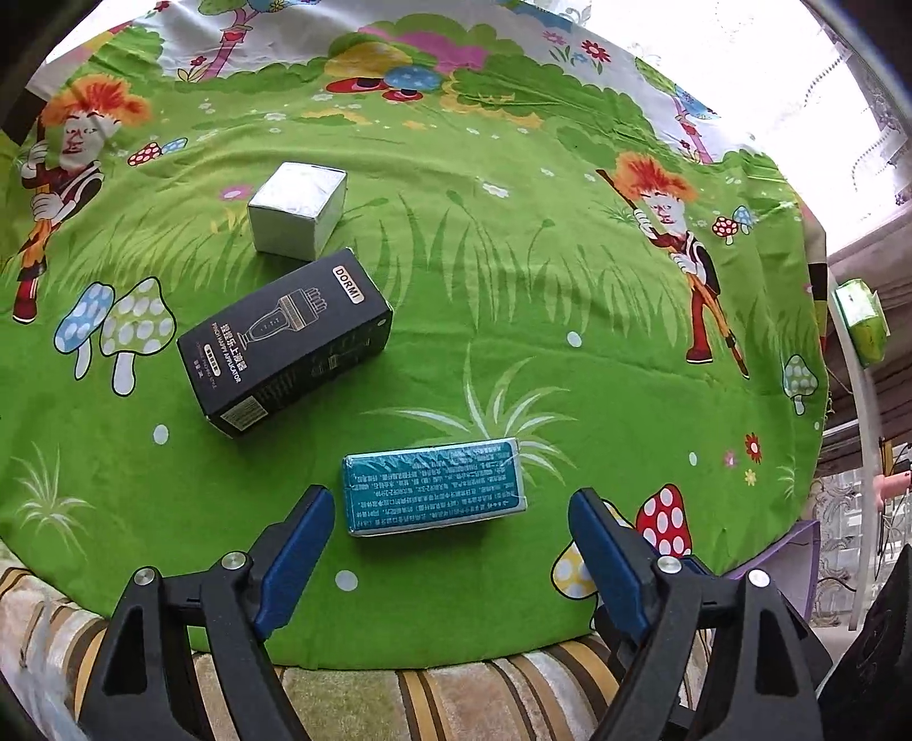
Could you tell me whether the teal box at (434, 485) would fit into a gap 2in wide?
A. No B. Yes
B

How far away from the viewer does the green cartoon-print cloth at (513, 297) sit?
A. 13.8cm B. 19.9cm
B

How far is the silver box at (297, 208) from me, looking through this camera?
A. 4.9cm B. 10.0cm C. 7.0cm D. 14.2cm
D

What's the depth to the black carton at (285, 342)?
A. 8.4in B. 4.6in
B

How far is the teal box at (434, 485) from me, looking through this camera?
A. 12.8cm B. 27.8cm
A

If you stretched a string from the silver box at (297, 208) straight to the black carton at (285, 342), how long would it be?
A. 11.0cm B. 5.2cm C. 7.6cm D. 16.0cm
C

